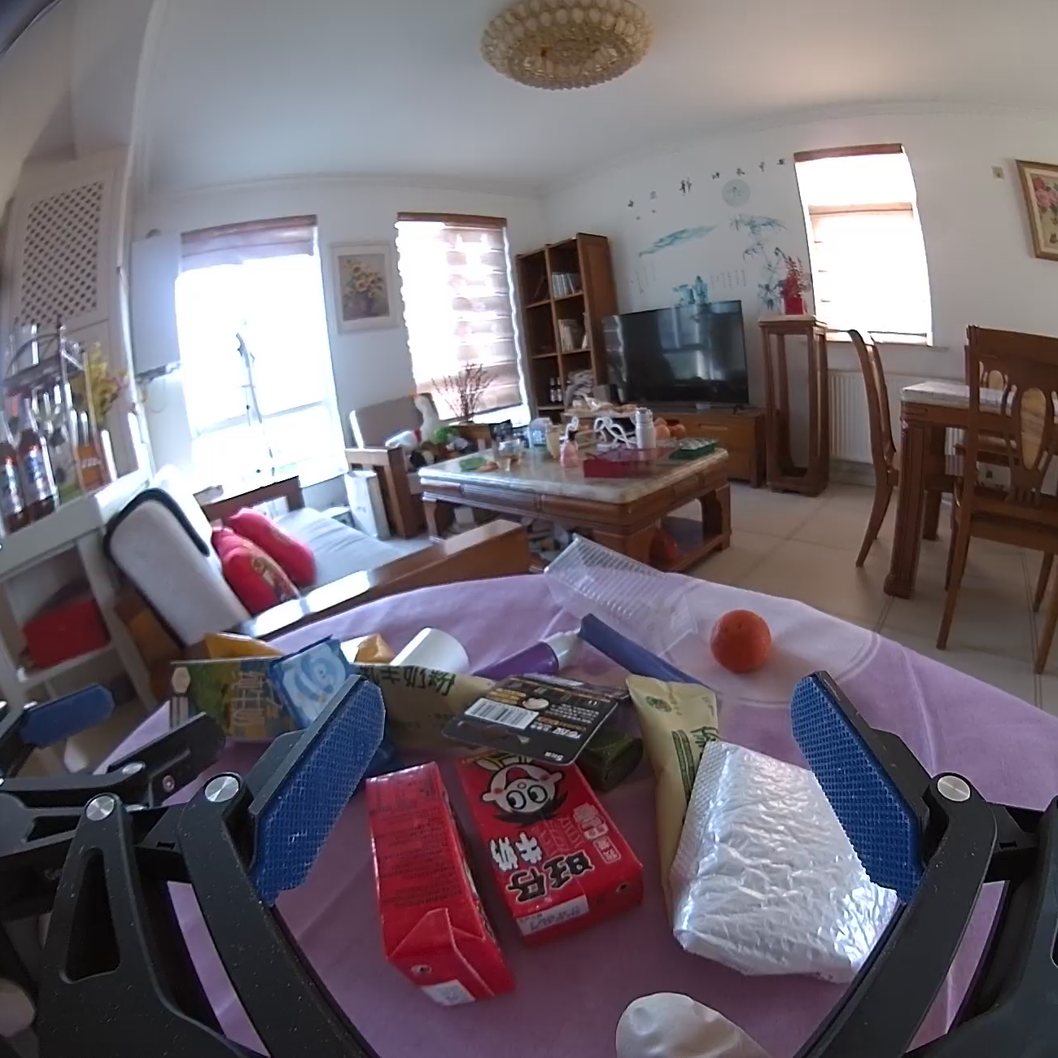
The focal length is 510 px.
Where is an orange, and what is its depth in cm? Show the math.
Pixel: (738, 640)
Opposite edges: (740, 609), (740, 672)
Span in pixels = 672 - 609 = 63 px
Real span ~ 3.4 cm
Depth = focal length * real span / span in pixels = 510 * 3.4 / 63 = 27.5 cm
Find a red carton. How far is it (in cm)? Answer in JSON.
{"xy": [439, 938], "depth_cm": 9.8}
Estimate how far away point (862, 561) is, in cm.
192.8
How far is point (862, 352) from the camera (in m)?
1.602
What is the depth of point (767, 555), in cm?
216.5
